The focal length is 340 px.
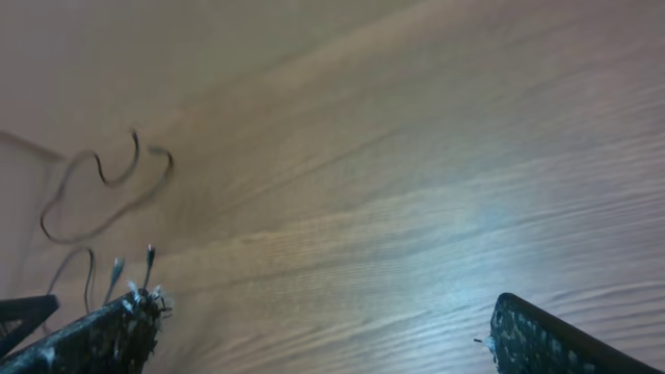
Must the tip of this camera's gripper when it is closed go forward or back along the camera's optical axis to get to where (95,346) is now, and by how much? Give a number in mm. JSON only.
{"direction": "back", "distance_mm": 27}

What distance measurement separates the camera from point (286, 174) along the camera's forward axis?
1.991 feet

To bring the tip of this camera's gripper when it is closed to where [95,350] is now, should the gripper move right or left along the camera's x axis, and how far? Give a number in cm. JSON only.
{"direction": "left", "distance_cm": 4.7}

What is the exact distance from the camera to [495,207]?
0.442m

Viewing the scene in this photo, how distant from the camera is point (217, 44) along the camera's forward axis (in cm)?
67.9

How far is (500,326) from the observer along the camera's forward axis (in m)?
0.091

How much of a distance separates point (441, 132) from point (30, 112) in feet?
3.082

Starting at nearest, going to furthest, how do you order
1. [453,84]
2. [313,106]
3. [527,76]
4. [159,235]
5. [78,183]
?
1. [527,76]
2. [453,84]
3. [313,106]
4. [159,235]
5. [78,183]

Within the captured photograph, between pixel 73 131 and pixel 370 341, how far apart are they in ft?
3.004

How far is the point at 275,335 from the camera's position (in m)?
0.505

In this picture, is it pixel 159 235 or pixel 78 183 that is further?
pixel 78 183

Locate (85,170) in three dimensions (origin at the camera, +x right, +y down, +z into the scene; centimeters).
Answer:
(-65.5, -3.8, 89.8)

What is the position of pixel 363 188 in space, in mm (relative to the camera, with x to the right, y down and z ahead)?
(53, 5, 533)

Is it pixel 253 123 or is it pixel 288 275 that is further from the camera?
pixel 253 123

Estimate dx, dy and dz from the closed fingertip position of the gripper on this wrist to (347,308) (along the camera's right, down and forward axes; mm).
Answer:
(26, 139, 380)

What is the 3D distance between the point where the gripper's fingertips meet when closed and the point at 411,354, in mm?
385

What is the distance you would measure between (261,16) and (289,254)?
44.4 cm

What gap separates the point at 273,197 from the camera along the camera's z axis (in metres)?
0.600

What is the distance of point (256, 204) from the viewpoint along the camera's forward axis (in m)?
0.611

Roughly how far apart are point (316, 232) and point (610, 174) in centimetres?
39.4

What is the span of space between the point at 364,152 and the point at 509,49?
0.271 metres

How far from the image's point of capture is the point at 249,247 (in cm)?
58.2

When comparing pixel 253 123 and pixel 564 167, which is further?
pixel 253 123

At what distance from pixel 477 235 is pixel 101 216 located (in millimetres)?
816

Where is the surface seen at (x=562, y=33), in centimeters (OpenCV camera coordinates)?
(34.0, -22.1, 48.6)

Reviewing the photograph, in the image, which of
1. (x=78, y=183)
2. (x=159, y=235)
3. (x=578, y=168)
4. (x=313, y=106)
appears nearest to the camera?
(x=578, y=168)

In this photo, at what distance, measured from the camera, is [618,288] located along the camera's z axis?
0.361 metres
